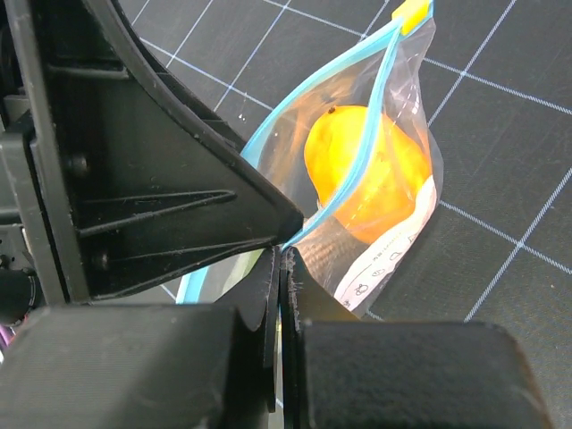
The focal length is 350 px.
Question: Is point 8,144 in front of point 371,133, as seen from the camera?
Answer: yep

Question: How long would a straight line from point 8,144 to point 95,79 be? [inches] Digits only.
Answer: 0.9

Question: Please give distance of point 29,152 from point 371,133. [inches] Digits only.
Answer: 4.9

